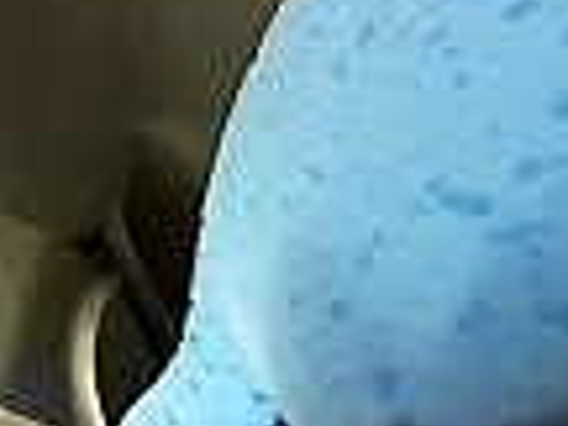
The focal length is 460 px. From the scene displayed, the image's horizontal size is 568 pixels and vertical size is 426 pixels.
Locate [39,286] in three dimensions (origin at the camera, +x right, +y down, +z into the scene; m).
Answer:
(-0.093, 0.028, 0.170)

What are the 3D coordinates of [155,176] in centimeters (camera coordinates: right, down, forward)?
(-6.2, -1.8, 21.9)

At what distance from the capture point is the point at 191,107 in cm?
23.0

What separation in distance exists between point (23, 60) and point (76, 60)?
2.05 inches

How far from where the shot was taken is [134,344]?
0.193 m

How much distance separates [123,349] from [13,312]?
0.047 meters

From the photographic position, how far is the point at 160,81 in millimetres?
234

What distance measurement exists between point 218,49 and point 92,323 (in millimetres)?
139

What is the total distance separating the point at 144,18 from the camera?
232mm

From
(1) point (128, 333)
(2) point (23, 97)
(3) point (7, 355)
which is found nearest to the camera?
(3) point (7, 355)

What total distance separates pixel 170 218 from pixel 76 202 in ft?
0.357

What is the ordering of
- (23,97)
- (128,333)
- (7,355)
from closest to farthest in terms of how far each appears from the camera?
(7,355) < (128,333) < (23,97)

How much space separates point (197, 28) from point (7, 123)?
0.162 metres

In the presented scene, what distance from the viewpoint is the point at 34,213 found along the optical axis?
0.299 metres

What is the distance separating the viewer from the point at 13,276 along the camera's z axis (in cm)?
16.4

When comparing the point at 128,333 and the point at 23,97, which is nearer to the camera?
the point at 128,333

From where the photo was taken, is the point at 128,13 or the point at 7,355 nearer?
the point at 7,355

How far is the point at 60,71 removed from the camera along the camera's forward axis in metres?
0.279

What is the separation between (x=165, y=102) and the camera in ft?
0.769

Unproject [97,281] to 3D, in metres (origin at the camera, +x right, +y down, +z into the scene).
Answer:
(-0.080, 0.029, 0.191)

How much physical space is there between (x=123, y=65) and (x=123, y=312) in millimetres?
132

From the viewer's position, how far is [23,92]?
0.950 ft
